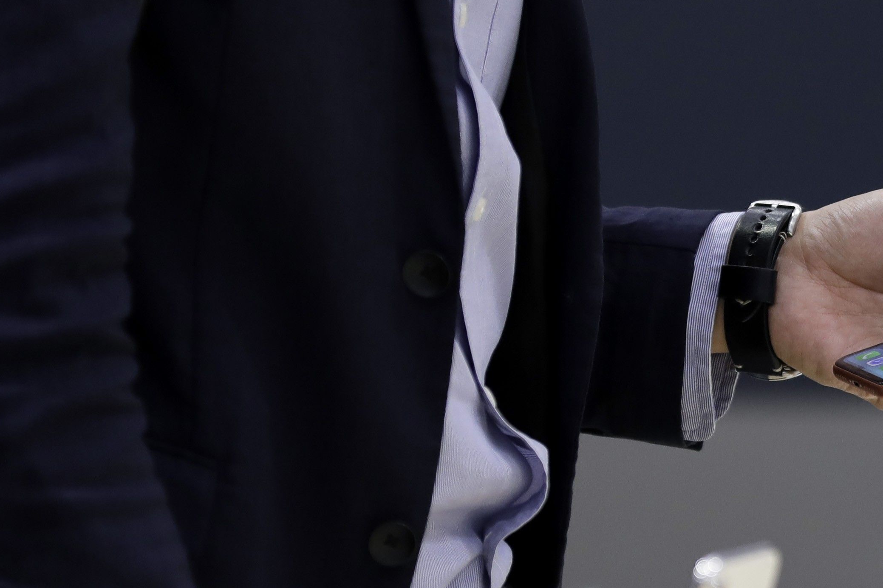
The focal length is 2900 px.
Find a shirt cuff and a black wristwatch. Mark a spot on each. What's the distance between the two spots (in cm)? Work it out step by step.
Shirt cuff: at (697, 338), depth ≈ 130.6 cm
Black wristwatch: at (755, 285), depth ≈ 130.5 cm
Offset across the image ≈ 3.5 cm
Depth offset = 130.6 − 130.5 = 0.1 cm
Total distance = √(offset across the image² + depth offset²) = √(3.5² + 0.1²) = 3.5 cm
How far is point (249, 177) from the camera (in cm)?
105.2
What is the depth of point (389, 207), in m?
1.071
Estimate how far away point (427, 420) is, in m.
1.076
